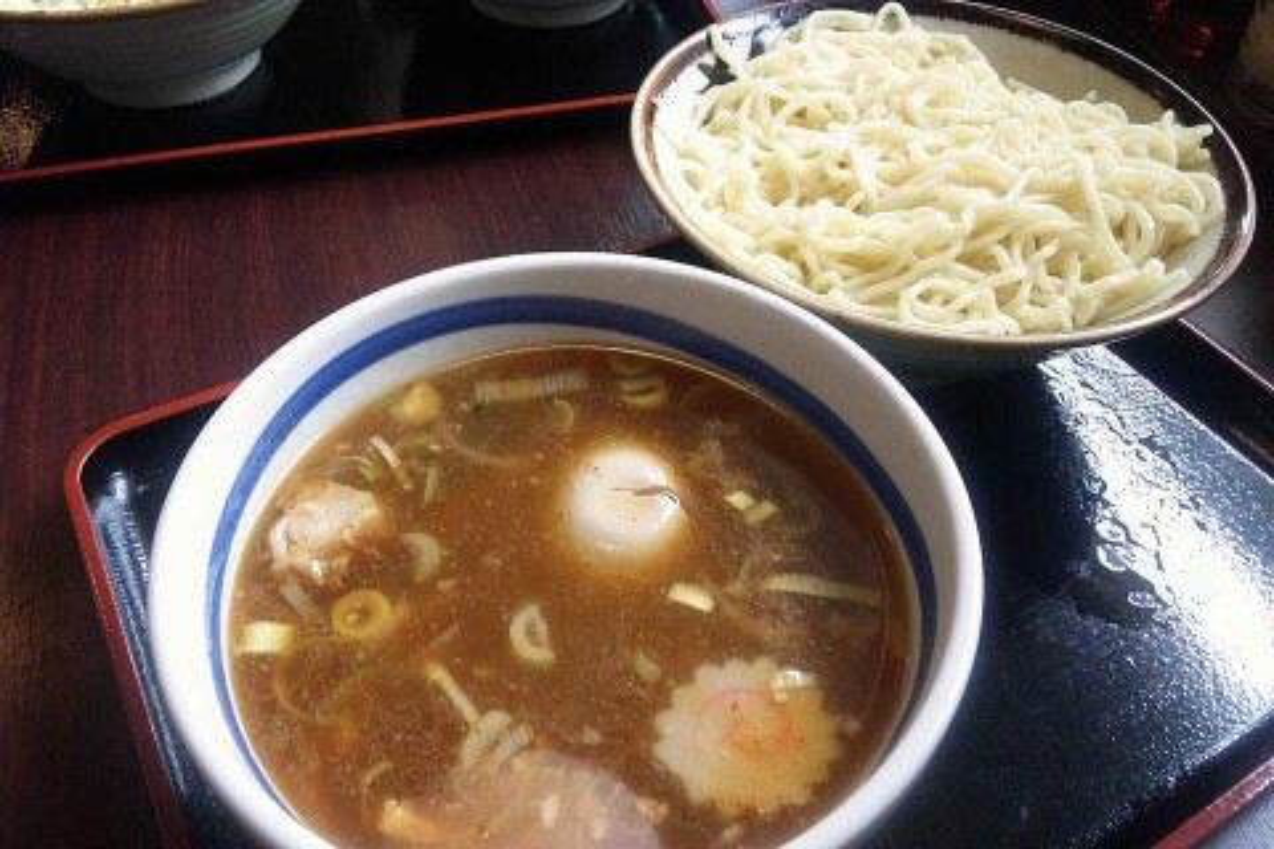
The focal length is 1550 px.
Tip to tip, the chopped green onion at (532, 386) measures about 1 in.
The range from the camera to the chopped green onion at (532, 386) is 15 in.
